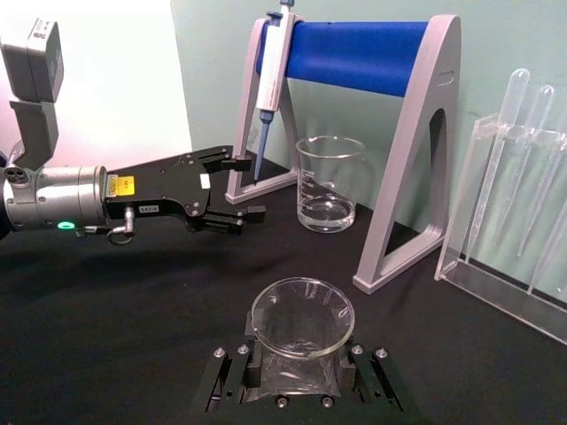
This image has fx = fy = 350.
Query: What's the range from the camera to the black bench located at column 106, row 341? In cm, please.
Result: Around 33 cm
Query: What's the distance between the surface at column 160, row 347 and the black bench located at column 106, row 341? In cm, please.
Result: Around 6 cm
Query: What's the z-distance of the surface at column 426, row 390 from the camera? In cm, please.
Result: Around 29 cm
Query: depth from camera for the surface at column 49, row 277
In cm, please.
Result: Around 42 cm
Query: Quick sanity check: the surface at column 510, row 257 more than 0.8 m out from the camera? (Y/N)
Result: N
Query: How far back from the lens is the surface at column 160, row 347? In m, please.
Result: Around 0.33 m
